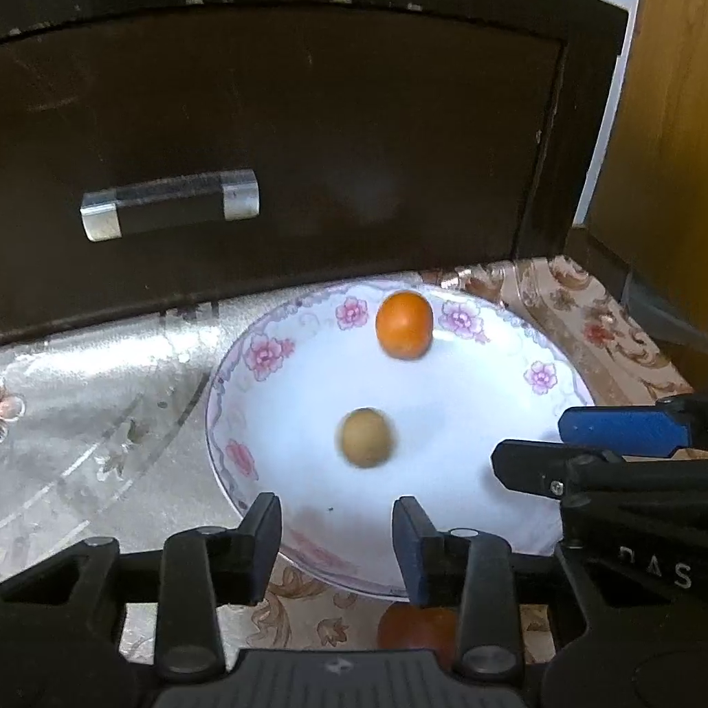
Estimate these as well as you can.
If the image is covered over from the top downward, is the round tan fruit at pixel (366, 438) hidden before the small orange fruit at pixel (403, 324)? no
In a NumPy image array indexed as img[row, col] with row 0 at the top, is the row index of the small orange fruit at pixel (403, 324) larger than that of the round tan fruit at pixel (366, 438)? no
